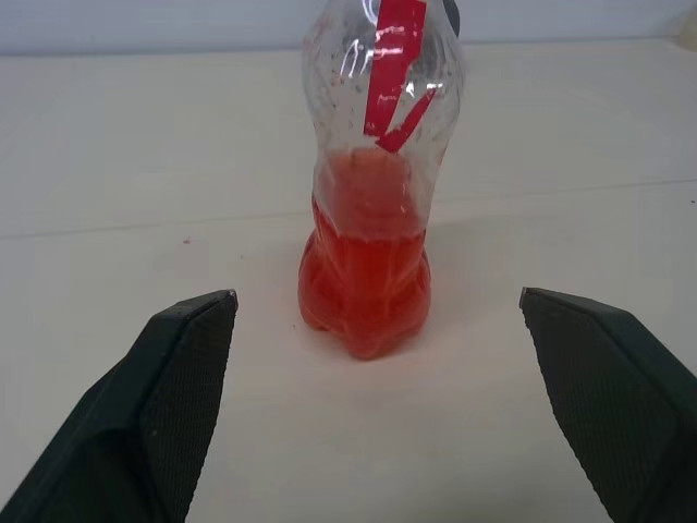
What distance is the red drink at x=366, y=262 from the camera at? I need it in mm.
147 mm.

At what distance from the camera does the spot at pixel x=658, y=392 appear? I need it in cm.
6.1 cm from the camera.

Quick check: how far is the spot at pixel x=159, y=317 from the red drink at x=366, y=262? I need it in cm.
My estimate is 8.1 cm.

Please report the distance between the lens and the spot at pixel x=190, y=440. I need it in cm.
Roughly 7.3 cm from the viewpoint.

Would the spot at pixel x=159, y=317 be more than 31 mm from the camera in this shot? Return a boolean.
True

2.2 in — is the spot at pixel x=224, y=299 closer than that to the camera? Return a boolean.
False

